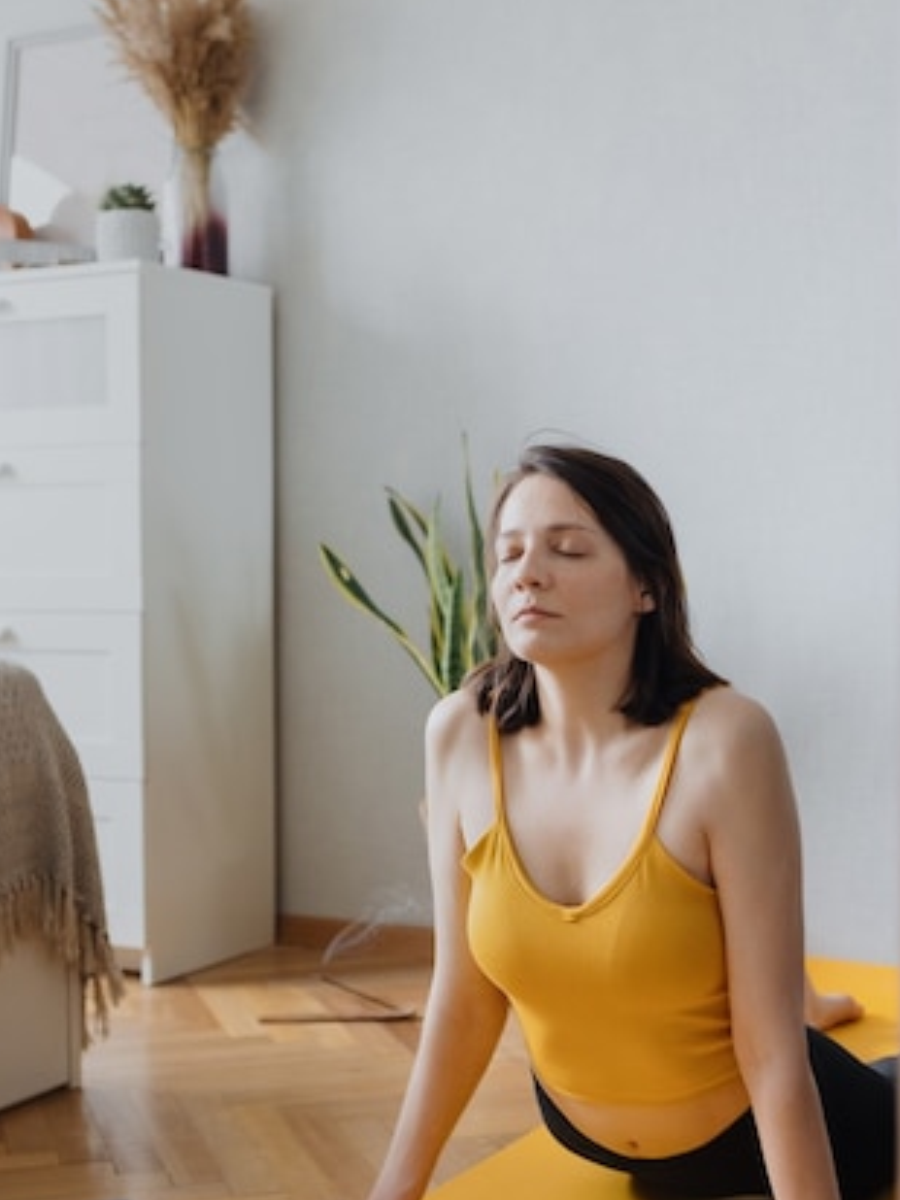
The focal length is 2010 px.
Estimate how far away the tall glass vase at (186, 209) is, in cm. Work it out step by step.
Opposite edges: (182, 151), (182, 267)
Physical size ≈ 21.8 cm
Size in the image = 267 − 151 = 116 px
Distance = focal length × physical size / size in the image = 2010 × 21.8 / 116 = 377.7 cm
